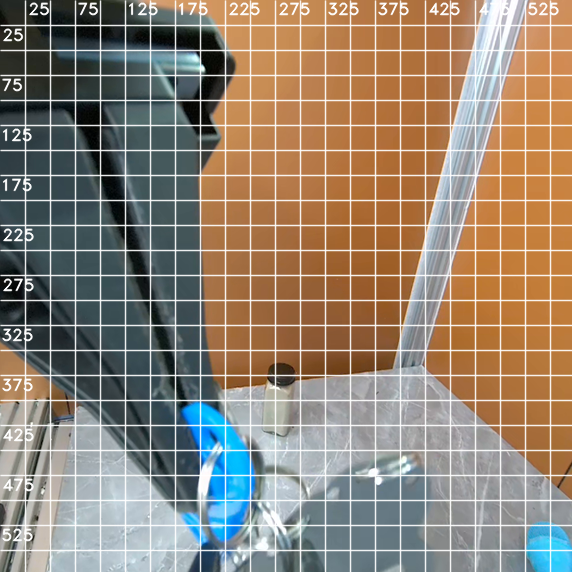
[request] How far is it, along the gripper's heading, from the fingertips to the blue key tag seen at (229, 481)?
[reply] 0.2 inches
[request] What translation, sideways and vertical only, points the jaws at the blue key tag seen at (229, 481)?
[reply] Left by 0.2 inches, up by 0.7 inches
